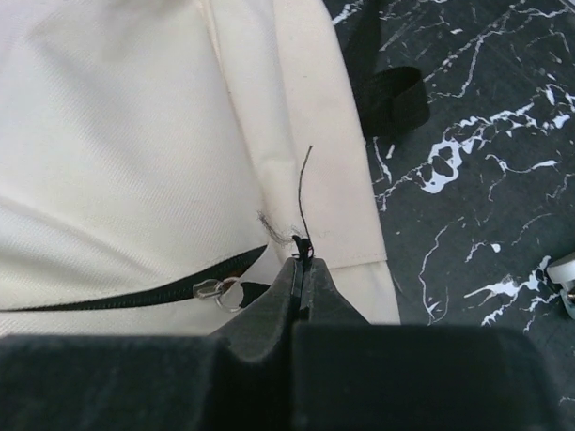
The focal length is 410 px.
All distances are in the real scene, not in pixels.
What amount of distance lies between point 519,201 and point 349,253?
13.5cm

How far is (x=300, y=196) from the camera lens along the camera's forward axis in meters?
0.208

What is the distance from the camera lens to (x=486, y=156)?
0.263m

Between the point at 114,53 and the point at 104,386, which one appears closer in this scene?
the point at 104,386

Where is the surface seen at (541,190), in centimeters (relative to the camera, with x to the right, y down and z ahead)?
(17.0, -1.7, 25.7)

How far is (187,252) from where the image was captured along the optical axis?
191 mm

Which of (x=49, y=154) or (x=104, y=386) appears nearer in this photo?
(x=104, y=386)

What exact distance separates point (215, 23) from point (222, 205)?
0.102 m

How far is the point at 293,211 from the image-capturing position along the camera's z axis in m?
0.205

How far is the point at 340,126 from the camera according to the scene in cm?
22.5

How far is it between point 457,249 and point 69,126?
221 mm

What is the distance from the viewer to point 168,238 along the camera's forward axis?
0.623 feet

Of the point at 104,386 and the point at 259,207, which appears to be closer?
the point at 104,386

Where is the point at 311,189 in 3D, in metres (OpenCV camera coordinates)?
(0.013, -0.014, 0.212)

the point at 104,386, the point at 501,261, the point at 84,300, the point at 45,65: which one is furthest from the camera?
the point at 501,261

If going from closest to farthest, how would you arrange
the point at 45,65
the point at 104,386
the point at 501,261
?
the point at 104,386 → the point at 45,65 → the point at 501,261

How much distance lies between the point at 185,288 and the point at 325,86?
13.3 cm

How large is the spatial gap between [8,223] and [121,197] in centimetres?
4.7

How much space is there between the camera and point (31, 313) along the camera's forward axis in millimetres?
184

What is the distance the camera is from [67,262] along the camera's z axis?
184mm

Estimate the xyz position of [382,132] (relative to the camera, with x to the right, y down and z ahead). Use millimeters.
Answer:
(63, -54, 264)

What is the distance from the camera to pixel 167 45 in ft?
0.727

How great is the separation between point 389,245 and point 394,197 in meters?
0.031
